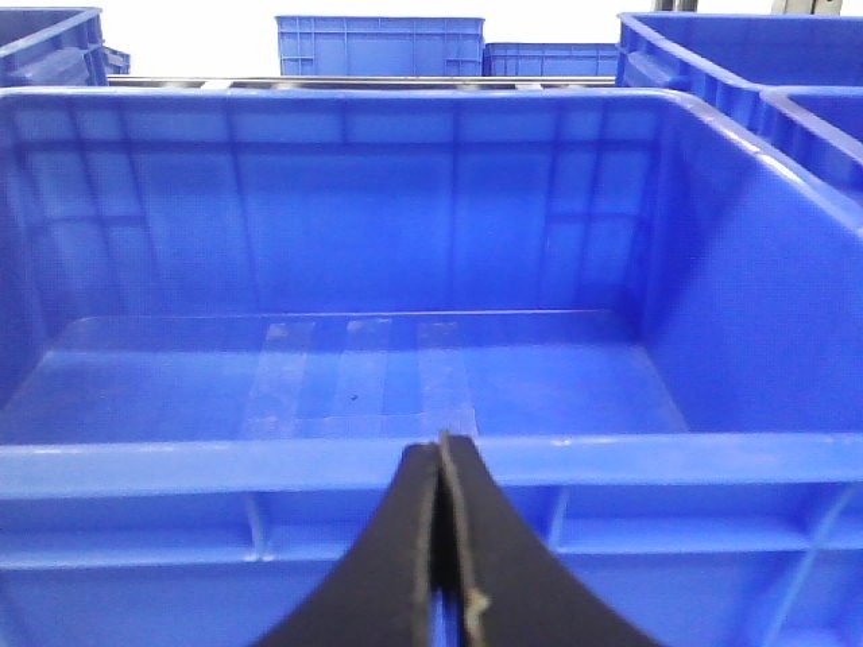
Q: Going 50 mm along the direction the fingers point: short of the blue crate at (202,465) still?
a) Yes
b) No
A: b) No
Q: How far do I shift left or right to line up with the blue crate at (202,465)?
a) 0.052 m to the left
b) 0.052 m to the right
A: a) 0.052 m to the left
